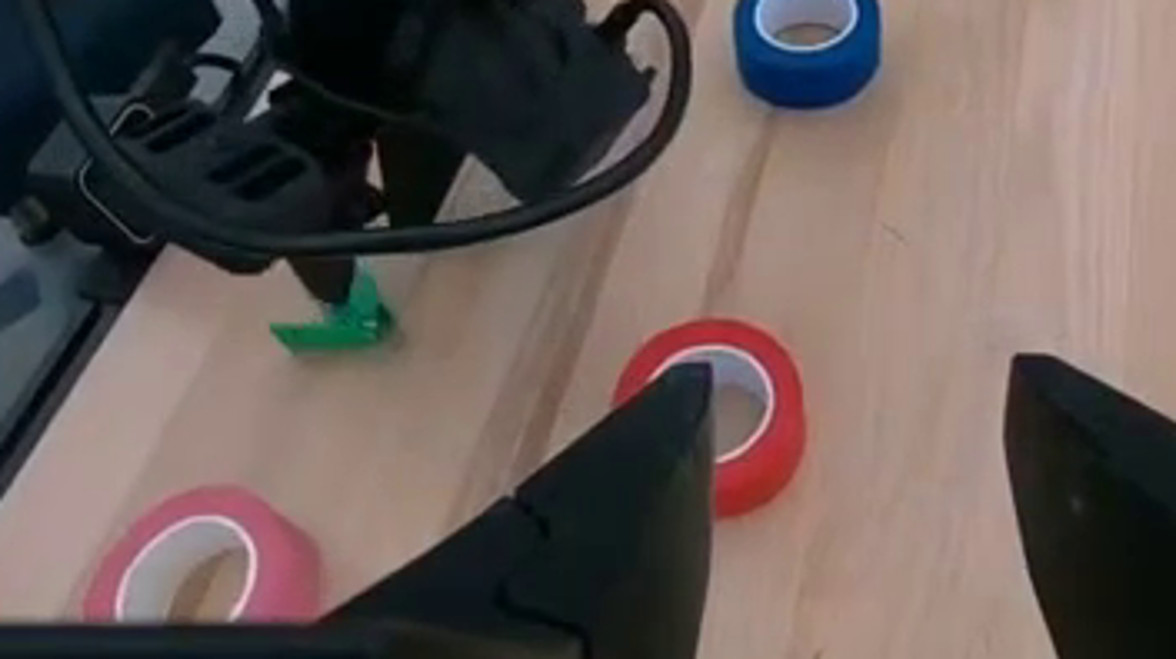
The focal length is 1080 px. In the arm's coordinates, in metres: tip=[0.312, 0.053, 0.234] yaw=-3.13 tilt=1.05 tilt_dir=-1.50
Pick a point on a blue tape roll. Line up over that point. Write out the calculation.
Blue tape roll: at (804, 78)
Where the gripper would land: below the image
Error right in the image ≈ -0.011 m
Error up in the image ≈ 0.262 m
Image right, in the arm's axes = (cos(yaw), sin(yaw)) = (cos(-3.13), sin(-3.13)) = (-1.000, -0.012)
Image up, in the arm's axes = (-sin(yaw), cos(yaw)) = (0.012, -1.000)
Move = error right · image right + error up · image up = -0.011 · (-1.000, -0.012) + 0.262 · (0.012, -1.000) = (0.014, -0.262) m
Goal = tip + move = (0.312, 0.053) + (0.014, -0.262) = (0.326, -0.209) m
Distance to move = √(0.014² + (-0.262)²) = 0.262 m
Lined up to begin with (within 0.02 m)? 0.262 ≥ 0.02, so no
